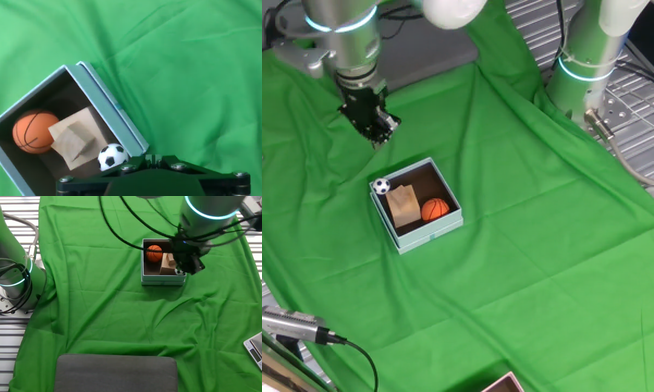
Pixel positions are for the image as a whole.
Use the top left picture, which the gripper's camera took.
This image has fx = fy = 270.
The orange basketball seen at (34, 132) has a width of 2.0in.
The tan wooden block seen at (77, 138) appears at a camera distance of 12.2in.
